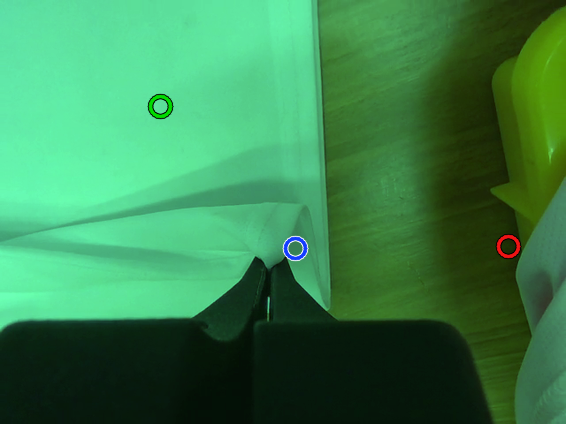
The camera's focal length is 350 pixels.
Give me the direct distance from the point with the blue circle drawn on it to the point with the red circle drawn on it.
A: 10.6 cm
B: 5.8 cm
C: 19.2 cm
A
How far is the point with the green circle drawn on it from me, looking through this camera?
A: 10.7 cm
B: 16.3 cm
B
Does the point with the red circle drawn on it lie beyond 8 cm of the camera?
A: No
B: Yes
B
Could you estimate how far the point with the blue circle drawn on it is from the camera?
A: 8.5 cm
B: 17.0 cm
B
